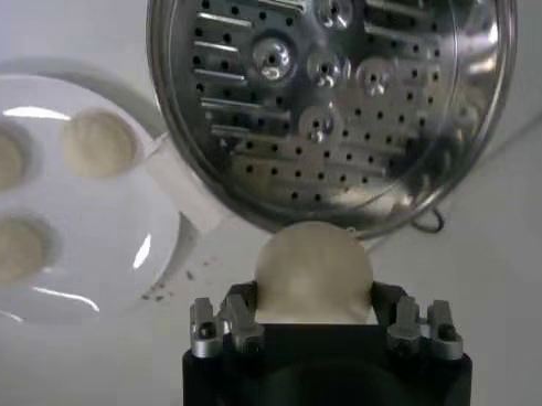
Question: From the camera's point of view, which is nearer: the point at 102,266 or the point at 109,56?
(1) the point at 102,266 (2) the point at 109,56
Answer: (2) the point at 109,56

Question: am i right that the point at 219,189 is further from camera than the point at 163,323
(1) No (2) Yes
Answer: (1) No

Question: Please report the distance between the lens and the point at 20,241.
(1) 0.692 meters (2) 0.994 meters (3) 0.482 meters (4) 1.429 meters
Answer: (3) 0.482 meters

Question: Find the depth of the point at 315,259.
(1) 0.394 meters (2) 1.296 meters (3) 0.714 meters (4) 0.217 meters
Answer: (4) 0.217 meters

